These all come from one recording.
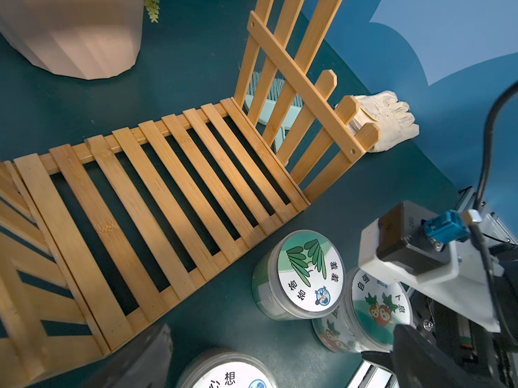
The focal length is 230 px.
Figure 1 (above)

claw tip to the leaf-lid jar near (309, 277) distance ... 0.140 m.
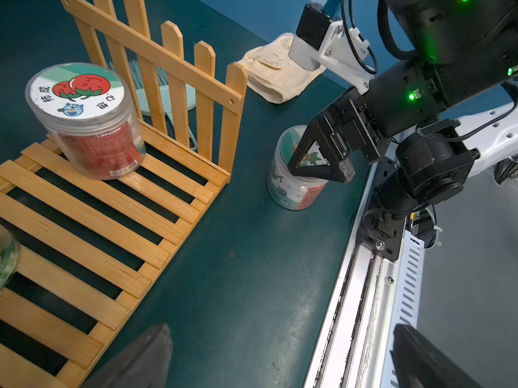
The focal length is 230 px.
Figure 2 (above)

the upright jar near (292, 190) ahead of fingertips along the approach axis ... 0.216 m.
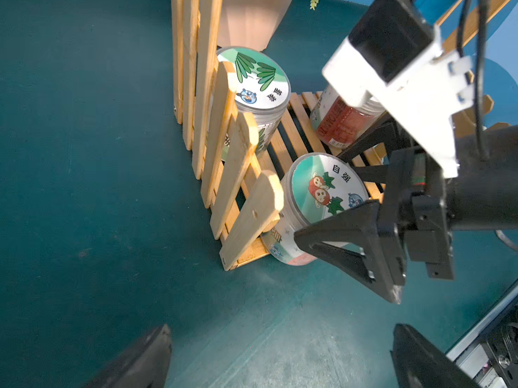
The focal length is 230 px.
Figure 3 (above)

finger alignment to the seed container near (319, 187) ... 0.032 m right; 0.007 m up.
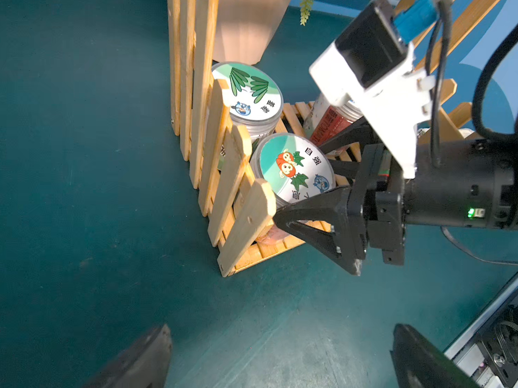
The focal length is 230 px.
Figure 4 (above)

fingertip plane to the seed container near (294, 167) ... 0.138 m.
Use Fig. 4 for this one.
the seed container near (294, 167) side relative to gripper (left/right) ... Right.
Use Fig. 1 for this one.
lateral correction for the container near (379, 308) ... Right.
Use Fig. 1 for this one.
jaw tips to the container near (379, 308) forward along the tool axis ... 0.102 m.
